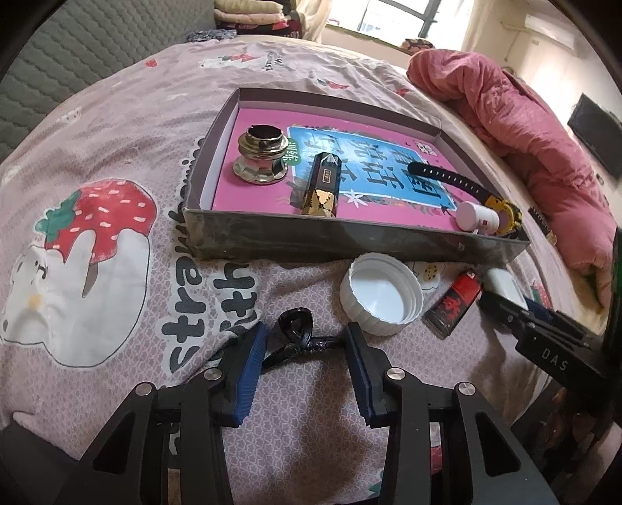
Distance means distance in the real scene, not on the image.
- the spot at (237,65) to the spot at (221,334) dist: 56.9 cm
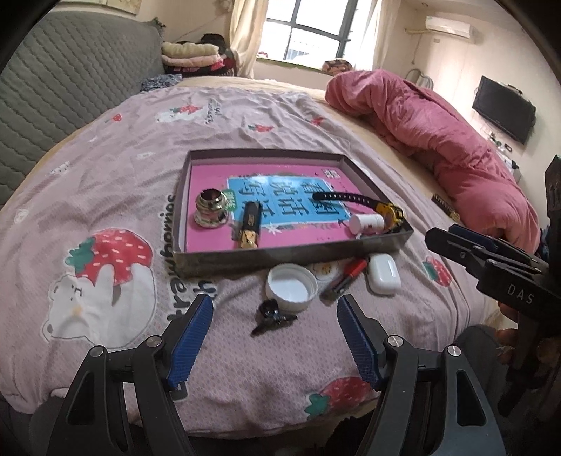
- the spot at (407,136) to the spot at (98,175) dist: 91.1 cm
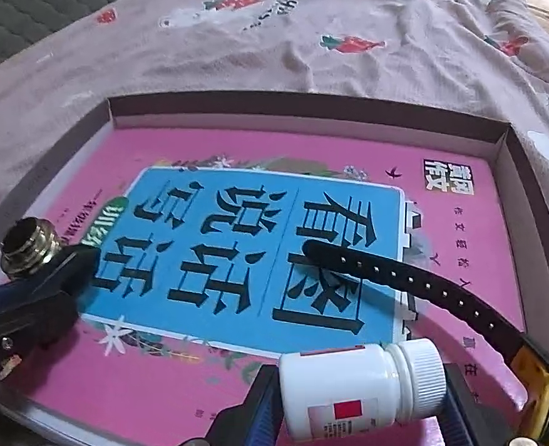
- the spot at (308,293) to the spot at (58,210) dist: 18.0 cm
